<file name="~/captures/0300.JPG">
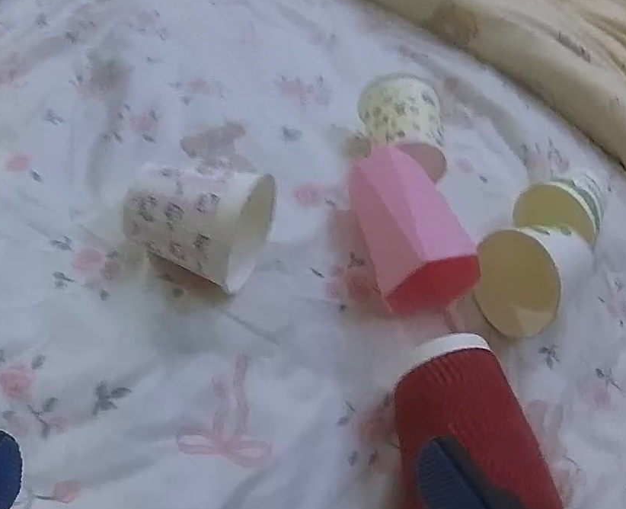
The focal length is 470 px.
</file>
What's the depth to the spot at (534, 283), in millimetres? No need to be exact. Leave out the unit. 271
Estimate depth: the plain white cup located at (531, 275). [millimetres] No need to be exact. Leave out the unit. 272
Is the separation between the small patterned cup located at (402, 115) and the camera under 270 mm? Nope.
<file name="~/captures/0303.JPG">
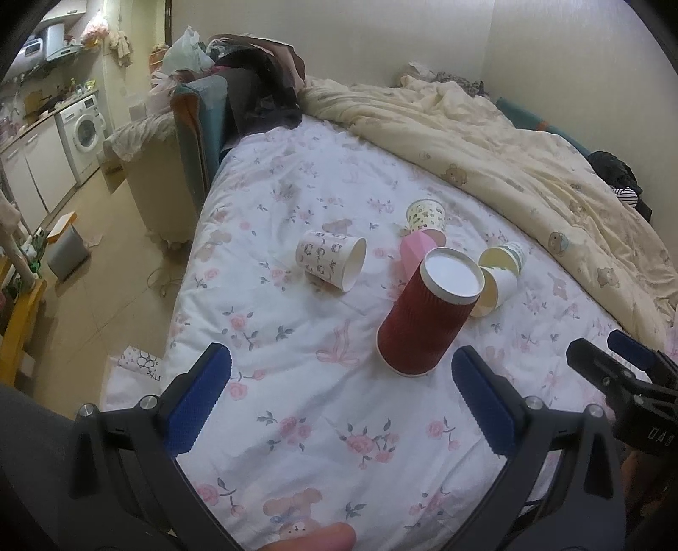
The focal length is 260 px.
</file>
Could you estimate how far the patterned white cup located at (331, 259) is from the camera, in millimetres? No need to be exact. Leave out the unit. 304
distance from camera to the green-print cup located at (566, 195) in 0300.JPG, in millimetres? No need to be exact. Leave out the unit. 310
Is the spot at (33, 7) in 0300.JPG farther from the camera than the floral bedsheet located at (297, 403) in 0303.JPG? Yep.
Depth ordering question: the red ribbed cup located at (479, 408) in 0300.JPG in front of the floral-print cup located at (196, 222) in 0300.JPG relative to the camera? Yep.
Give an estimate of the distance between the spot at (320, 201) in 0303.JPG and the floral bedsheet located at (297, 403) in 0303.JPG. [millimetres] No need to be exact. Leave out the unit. 353
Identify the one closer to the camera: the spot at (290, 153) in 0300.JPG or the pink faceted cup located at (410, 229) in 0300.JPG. pink faceted cup located at (410, 229) in 0300.JPG
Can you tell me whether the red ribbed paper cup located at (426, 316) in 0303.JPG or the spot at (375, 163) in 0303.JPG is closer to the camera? red ribbed paper cup located at (426, 316) in 0303.JPG
